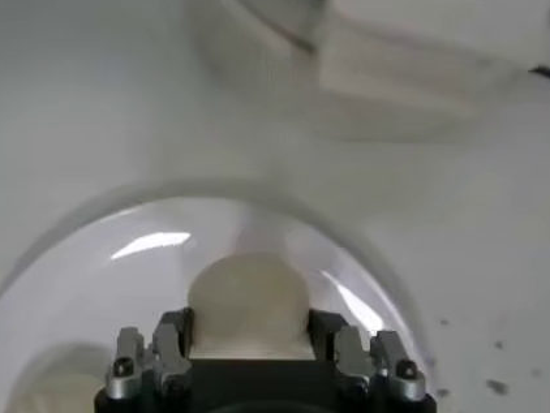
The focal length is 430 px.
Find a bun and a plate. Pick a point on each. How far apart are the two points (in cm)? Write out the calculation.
Bun: at (248, 296), depth: about 22.5 cm
Plate: at (71, 291), depth: about 29.1 cm
Gap across the image: about 11.9 cm
Depth gap = 29.1 - 22.5 = 6.6 cm
Total distance = sqrt(gap across the image^2 + depth gap^2) = sqrt(11.9^2 + 6.6^2) = 13.6 cm
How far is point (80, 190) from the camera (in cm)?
32.3
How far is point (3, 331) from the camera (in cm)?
27.9
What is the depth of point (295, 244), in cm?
30.0
